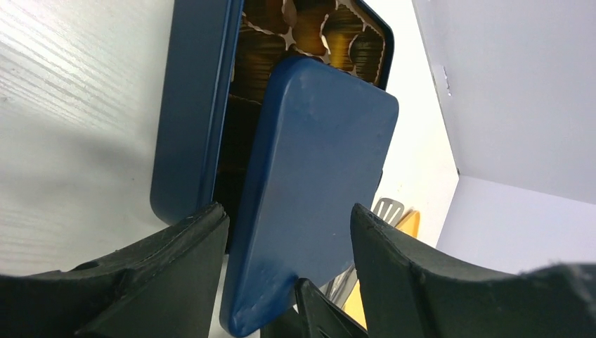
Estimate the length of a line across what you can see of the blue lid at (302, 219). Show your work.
Real size ≈ 18.0 cm
Opposite edges: (279, 314), (340, 70)
Size in pixels = √((340 - 279)² + (314 - 70)²) = 252 px
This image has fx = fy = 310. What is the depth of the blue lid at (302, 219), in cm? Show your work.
Depth = focal length · real size / size in pixels = 310 · 18.0 / 252 = 22.1 cm
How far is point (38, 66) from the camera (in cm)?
14.1
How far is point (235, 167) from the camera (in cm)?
18.6
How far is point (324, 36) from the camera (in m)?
0.230
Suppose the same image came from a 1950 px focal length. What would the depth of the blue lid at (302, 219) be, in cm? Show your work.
Depth = focal length · real size / size in pixels = 1950 · 18.0 / 252 = 139.3 cm
